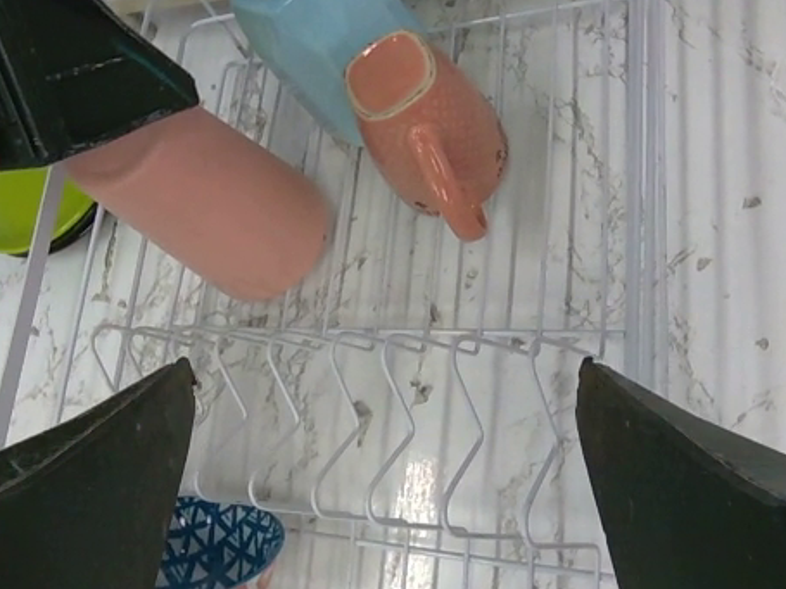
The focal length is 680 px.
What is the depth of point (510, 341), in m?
0.363
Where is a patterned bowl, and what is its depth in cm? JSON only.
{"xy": [220, 544], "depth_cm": 36.1}
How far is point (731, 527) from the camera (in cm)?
8.2
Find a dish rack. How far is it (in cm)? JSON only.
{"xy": [389, 405], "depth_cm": 37.8}
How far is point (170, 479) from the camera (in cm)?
13.3
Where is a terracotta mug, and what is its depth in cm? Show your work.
Pixel: (432, 133)
Edge pixels: (365, 51), (485, 200)
Size in pixels = √((485 - 365)² + (200 - 51)²) = 191 px
True size ≈ 9.2 cm
Distance = focal length · true size / size in pixels = 680 · 9.2 / 191 = 32.8 cm
